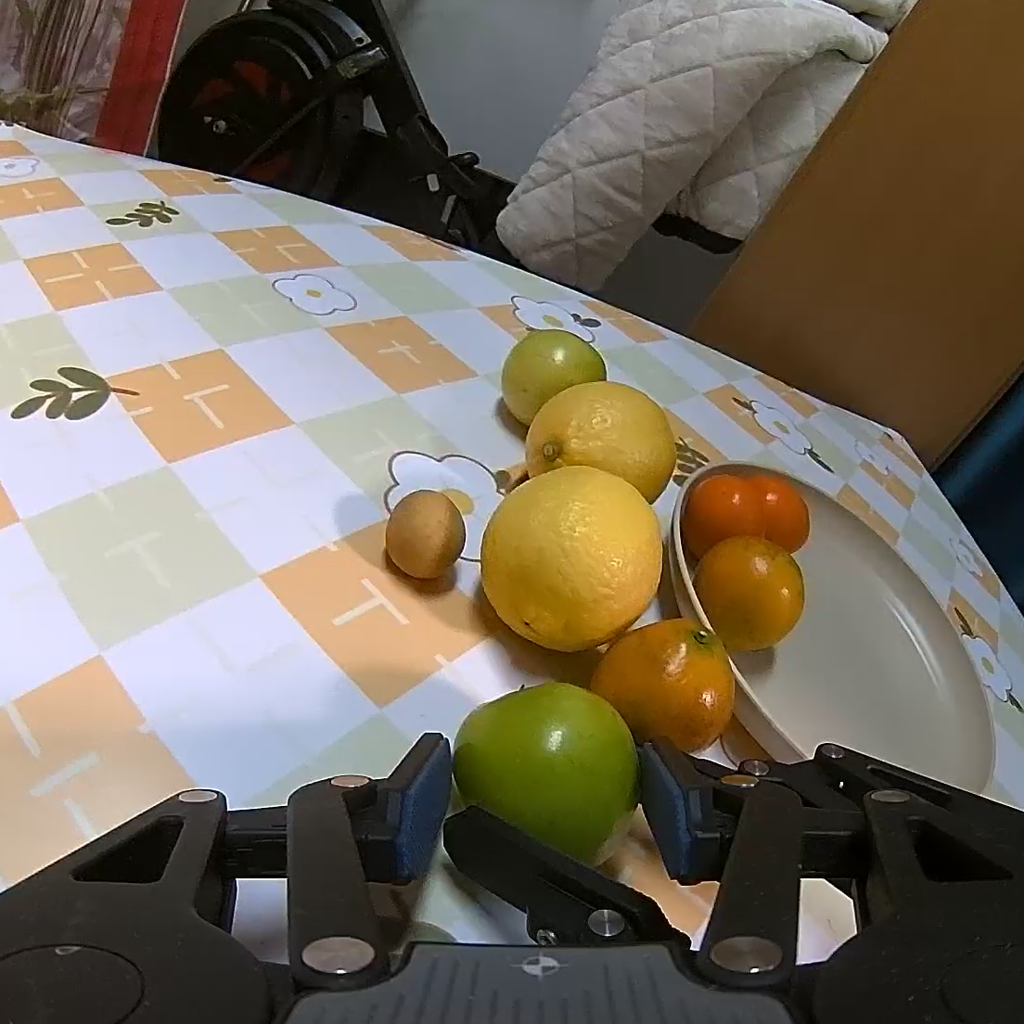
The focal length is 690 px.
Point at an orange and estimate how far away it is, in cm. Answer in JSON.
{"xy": [669, 678], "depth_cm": 19.4}
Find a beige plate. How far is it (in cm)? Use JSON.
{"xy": [875, 673], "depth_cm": 30.3}
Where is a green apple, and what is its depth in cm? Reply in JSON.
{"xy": [550, 360], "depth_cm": 28.1}
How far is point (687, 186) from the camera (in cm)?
73.8
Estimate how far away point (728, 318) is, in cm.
66.4
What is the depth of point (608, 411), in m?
0.25
